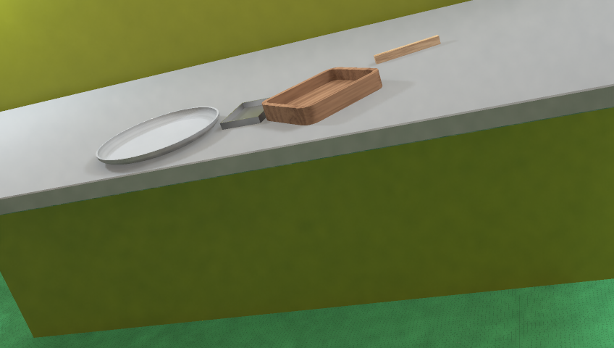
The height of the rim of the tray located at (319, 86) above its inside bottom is 1.9 cm.
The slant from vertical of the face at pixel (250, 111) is 90°.
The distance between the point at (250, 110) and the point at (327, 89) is 14.1 cm.
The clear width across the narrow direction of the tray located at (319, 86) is 11.1 cm.
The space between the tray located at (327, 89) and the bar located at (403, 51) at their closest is 8.4 cm.
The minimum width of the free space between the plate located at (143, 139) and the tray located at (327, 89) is 8.4 cm.
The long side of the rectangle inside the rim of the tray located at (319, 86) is 14.4 cm.
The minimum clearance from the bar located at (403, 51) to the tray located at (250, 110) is 18.5 cm.
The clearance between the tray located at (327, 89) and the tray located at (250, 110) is 0.5 cm.
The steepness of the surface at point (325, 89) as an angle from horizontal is 0°.
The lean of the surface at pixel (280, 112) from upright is 0°.
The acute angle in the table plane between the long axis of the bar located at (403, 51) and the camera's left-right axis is 7°.
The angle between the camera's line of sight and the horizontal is 21°.
